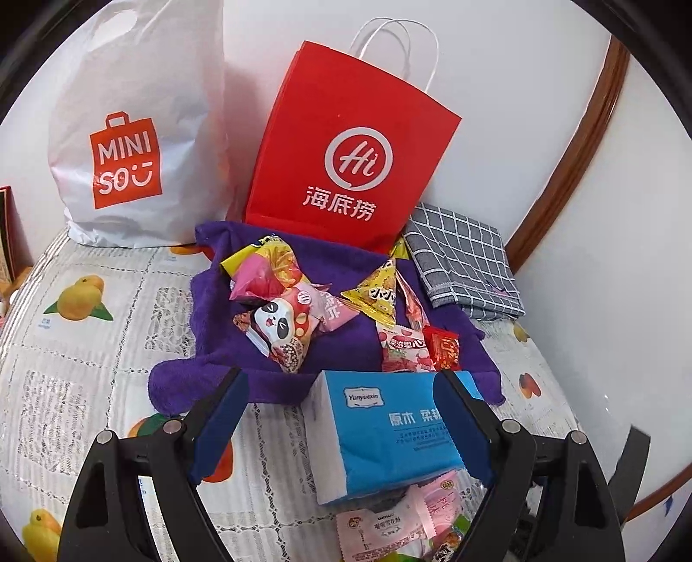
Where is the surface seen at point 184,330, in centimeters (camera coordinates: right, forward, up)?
(-14.1, 20.8, -2.7)

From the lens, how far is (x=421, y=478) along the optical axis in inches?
5.92

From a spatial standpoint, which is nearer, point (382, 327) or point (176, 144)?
point (176, 144)

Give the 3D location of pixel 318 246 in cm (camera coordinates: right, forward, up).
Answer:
(-3.1, 34.2, 7.0)

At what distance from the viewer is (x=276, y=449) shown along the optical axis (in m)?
0.172

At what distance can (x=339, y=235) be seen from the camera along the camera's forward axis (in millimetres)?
358

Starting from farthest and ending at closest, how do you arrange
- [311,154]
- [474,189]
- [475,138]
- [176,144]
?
[474,189] > [475,138] > [311,154] > [176,144]

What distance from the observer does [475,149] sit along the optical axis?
416 millimetres

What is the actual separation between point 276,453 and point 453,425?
138 mm

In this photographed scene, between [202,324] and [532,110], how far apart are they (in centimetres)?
68.9

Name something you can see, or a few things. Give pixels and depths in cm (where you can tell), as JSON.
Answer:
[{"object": "red paper bag", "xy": [350, 160], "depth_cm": 28.3}, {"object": "panda packet", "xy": [280, 329], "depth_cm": 20.4}, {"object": "blue tissue pack", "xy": [389, 437], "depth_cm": 15.1}, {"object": "fruit-print tablecloth", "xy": [86, 346]}, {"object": "white Miniso bag", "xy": [129, 143]}, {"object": "purple towel", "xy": [216, 329], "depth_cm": 19.8}]

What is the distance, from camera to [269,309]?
8.19 inches

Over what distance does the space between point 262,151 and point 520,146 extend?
1.781ft

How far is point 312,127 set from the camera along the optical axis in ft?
0.800

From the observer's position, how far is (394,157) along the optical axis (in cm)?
29.2

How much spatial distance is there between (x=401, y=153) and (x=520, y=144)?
381 mm

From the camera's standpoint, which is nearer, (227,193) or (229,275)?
(229,275)

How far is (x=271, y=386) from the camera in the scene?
0.598ft
